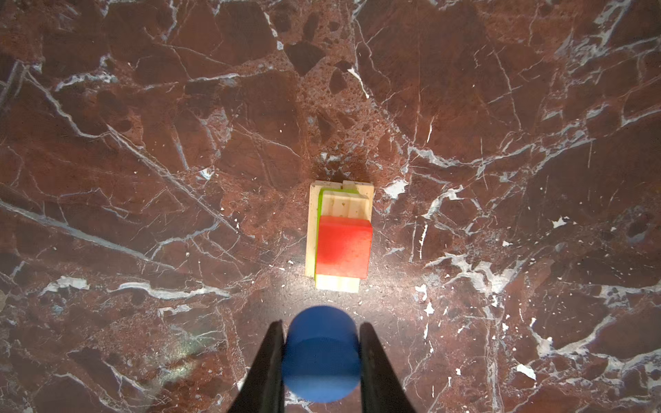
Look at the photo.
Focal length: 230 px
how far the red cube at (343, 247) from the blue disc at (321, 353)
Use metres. Approx. 0.057 m.
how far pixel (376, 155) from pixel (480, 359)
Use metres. Approx. 0.236 m.
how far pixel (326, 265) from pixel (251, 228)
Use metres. Approx. 0.117 m.
